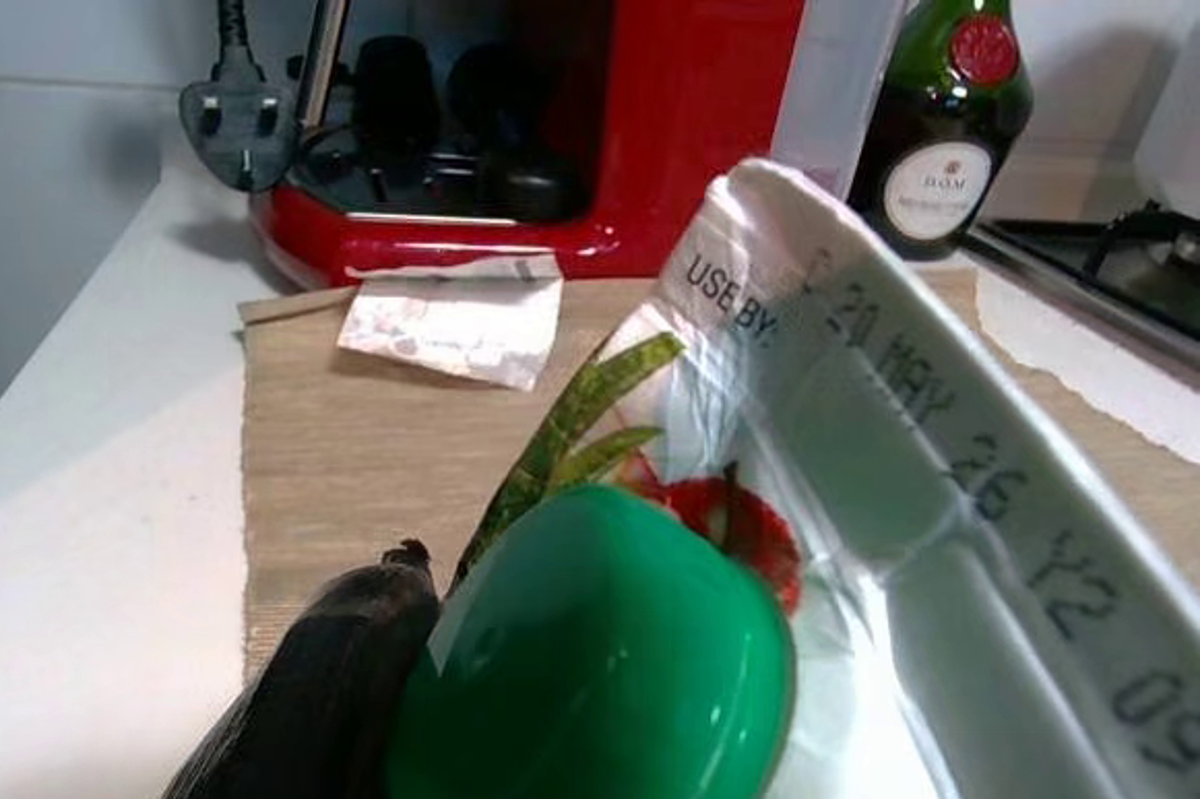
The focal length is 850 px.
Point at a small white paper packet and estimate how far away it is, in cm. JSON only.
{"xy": [453, 327], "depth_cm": 29.7}
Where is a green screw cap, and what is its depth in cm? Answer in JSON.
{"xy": [589, 733], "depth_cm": 5.9}
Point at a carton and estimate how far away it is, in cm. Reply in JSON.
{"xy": [849, 618], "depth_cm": 6.6}
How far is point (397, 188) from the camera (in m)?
0.359
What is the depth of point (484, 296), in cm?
31.0
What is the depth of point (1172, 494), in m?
0.288
